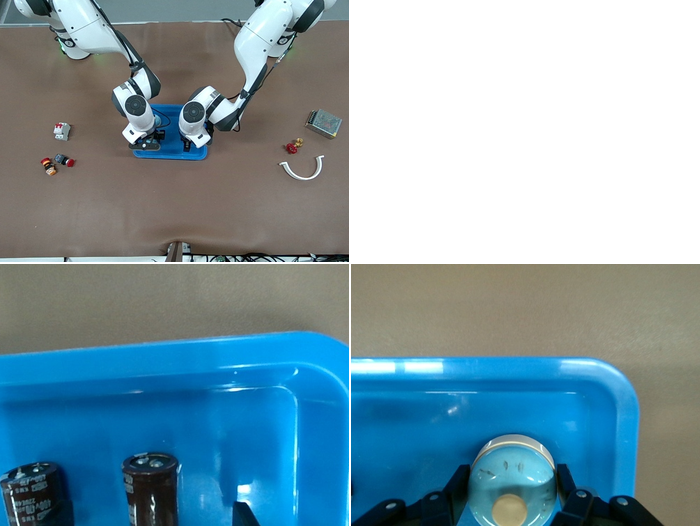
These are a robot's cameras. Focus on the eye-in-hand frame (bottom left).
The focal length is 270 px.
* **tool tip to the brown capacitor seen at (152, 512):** 3.4 centimeters
